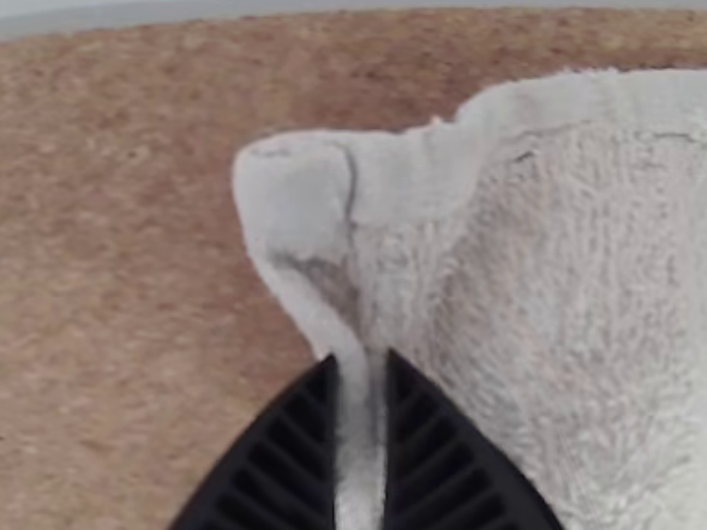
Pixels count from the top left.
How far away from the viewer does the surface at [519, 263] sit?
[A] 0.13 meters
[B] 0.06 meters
A
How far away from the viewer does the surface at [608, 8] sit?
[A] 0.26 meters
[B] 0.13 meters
B
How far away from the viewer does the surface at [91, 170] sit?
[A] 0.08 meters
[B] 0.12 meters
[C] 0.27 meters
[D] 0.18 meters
B
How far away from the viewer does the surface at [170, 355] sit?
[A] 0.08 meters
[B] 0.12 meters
B
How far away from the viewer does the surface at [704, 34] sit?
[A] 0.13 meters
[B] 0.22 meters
A
